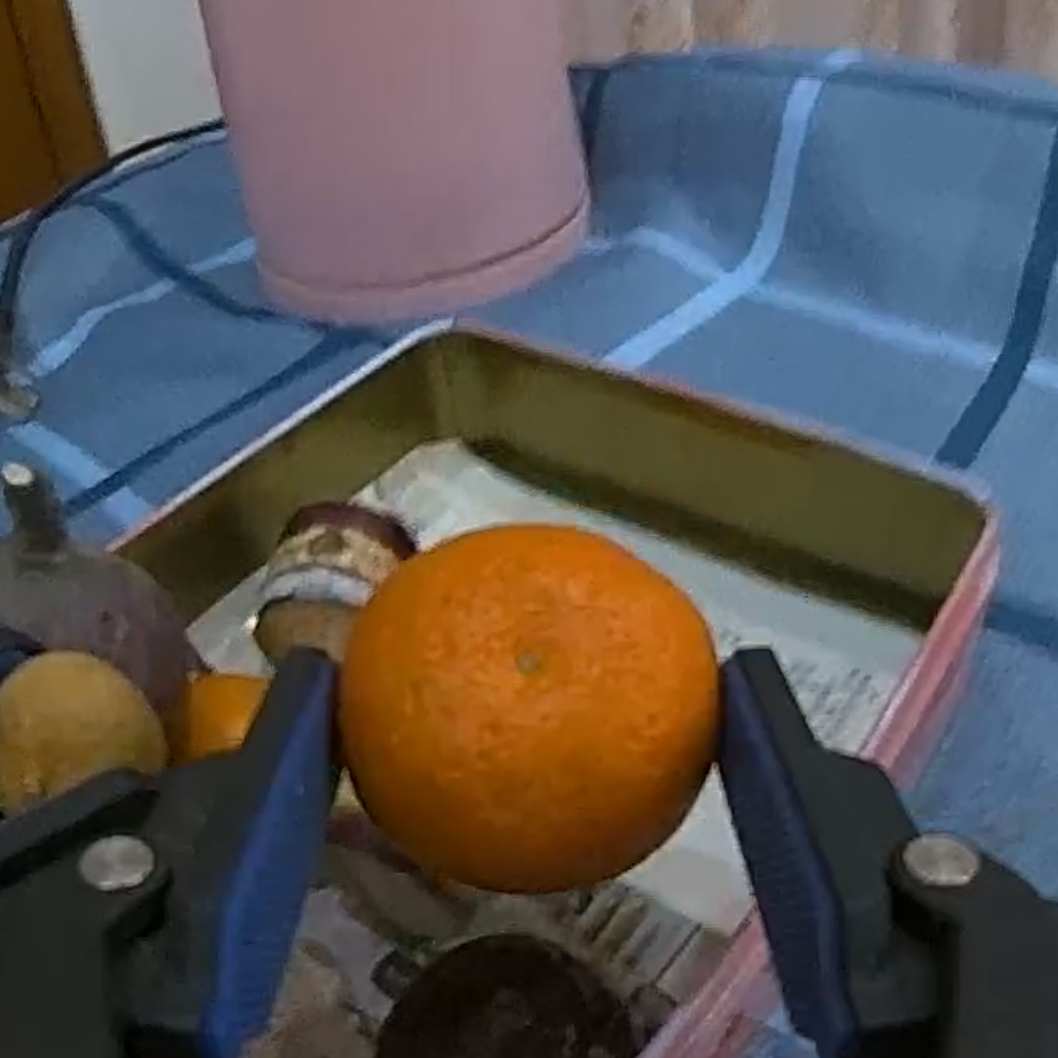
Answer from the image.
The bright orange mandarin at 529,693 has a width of 43 millimetres.
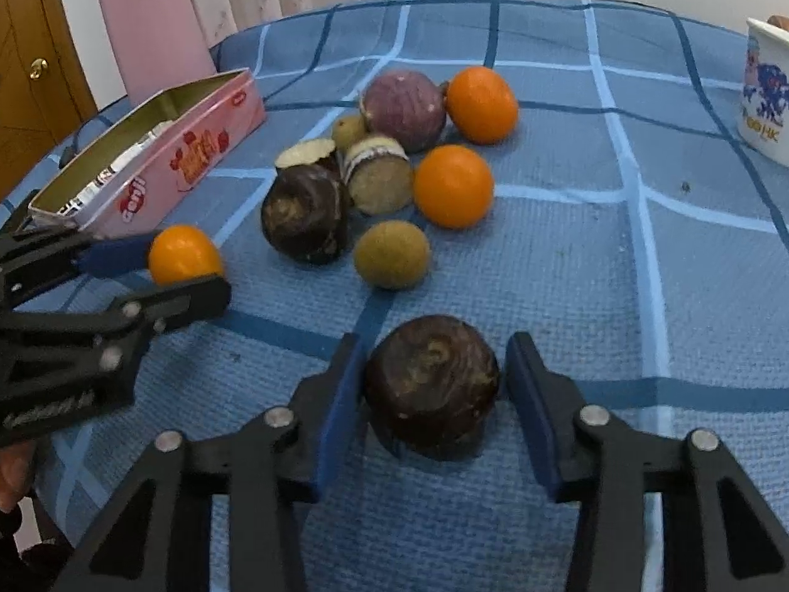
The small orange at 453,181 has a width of 35 millimetres.
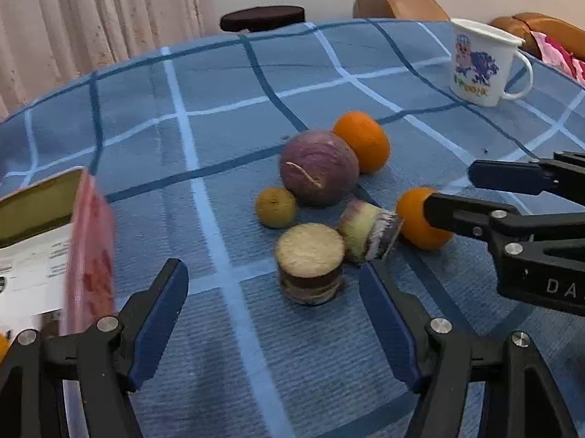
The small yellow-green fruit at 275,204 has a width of 25 millimetres.
